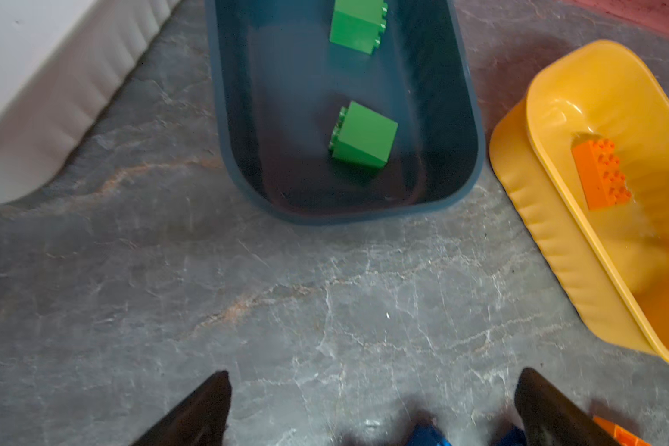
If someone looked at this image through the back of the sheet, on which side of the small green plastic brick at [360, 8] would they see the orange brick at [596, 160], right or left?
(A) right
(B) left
B
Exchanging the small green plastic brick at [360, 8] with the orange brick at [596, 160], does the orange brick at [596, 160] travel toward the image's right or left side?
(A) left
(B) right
A
